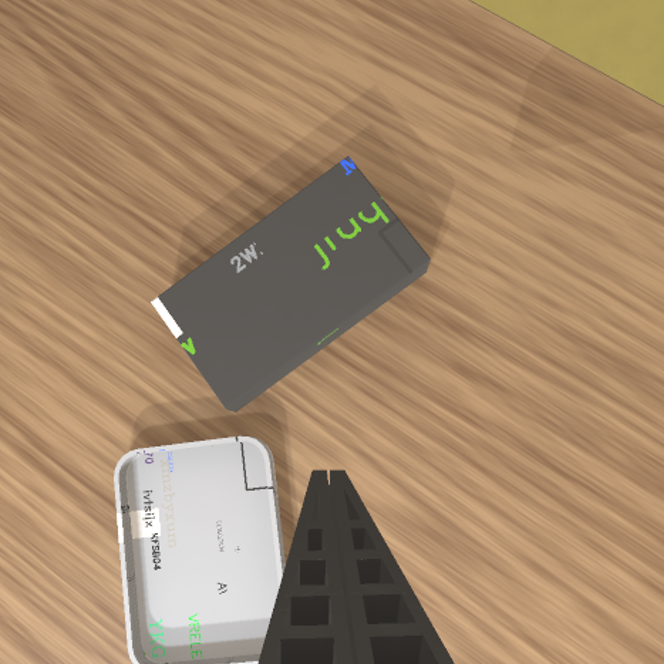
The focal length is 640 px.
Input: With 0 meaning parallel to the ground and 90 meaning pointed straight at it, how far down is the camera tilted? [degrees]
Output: 79°
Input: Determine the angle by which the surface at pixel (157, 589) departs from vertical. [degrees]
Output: 90°
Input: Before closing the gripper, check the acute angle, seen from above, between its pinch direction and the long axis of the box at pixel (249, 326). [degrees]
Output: 35°
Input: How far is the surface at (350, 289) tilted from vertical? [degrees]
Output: 90°
